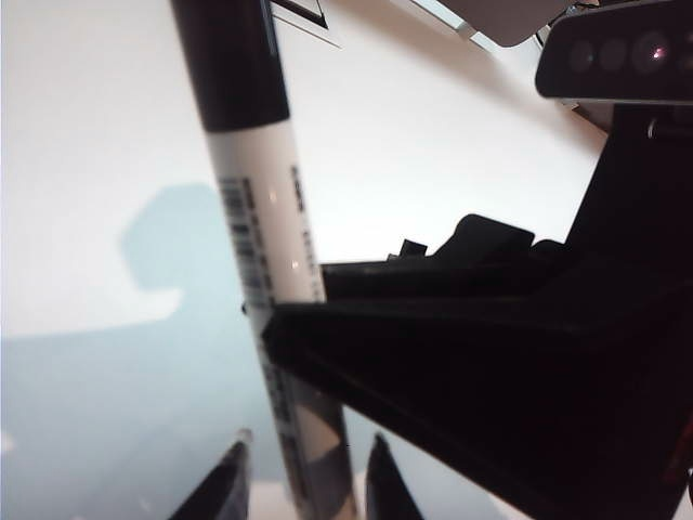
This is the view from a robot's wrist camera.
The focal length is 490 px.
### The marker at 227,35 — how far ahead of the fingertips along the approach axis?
0.7 centimeters forward.

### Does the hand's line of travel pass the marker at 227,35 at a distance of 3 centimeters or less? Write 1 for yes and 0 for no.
0

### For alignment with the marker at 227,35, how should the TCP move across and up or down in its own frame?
0.8 centimeters left / 7.4 centimeters up.

